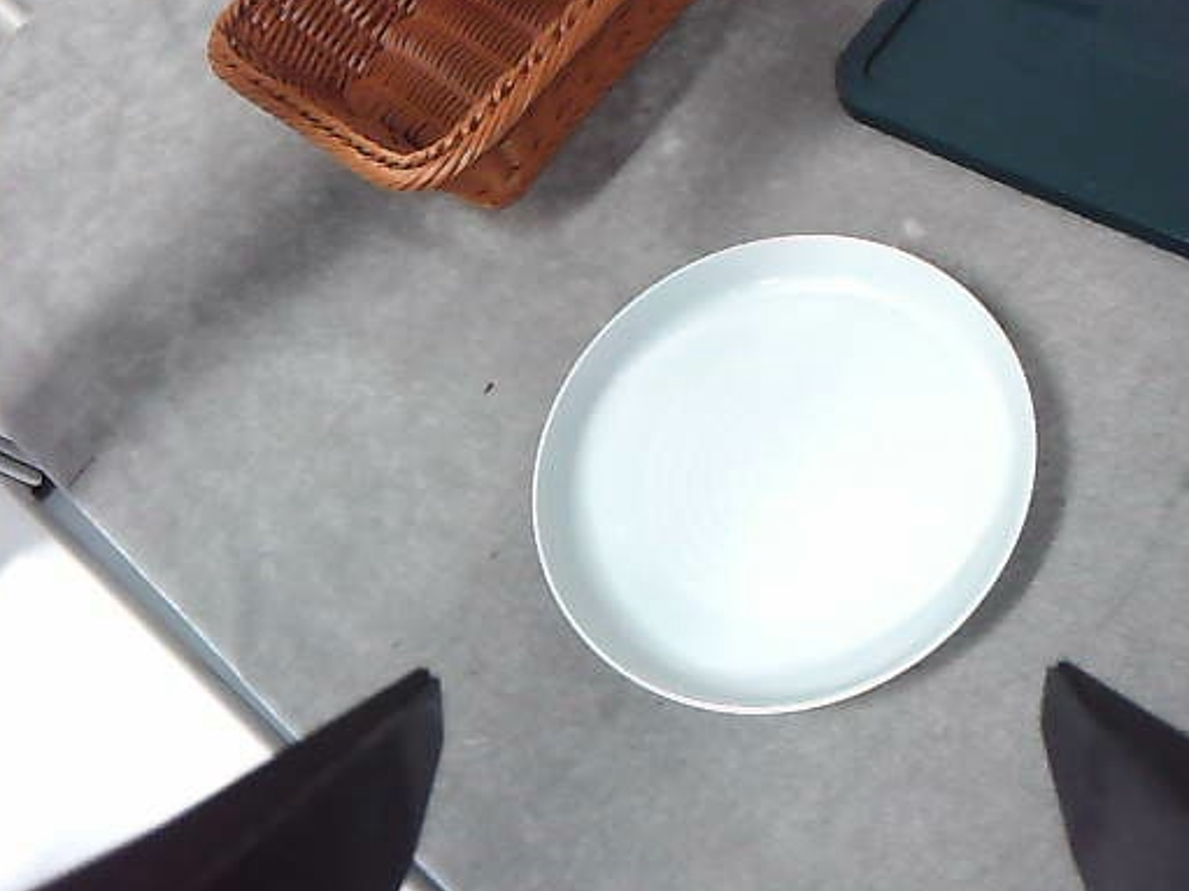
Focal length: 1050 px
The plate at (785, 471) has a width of 184 mm.
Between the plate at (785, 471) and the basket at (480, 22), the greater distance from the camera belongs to the basket.
